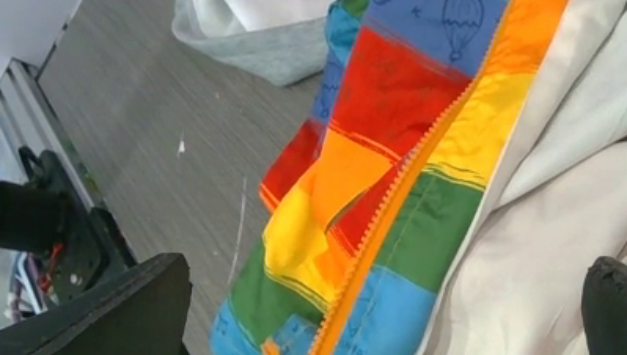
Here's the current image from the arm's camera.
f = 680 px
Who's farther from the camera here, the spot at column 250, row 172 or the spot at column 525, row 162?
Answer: Between the spot at column 250, row 172 and the spot at column 525, row 162, the object deeper in the scene is the spot at column 250, row 172.
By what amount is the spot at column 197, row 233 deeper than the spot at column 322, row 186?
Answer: Behind the spot at column 322, row 186, at a greater camera distance, sits the spot at column 197, row 233, by 17.7 centimeters.
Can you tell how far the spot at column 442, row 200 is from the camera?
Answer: The z-distance from the camera to the spot at column 442, row 200 is 29.1 centimeters.
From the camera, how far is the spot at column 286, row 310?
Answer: The range from the camera to the spot at column 286, row 310 is 42.1 centimeters.
